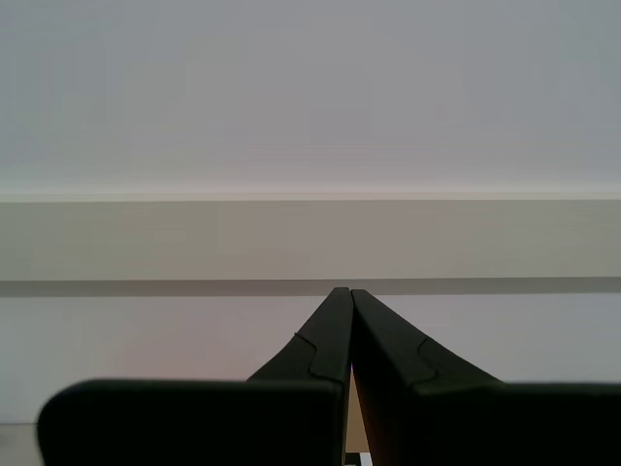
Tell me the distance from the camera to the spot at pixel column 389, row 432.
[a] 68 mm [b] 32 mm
a
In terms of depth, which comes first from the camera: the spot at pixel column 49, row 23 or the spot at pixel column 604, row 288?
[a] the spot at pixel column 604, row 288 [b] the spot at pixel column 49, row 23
b
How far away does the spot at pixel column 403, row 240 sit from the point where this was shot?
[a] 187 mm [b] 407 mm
b
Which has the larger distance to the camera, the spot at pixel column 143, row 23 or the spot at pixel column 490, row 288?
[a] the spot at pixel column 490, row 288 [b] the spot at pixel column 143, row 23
a
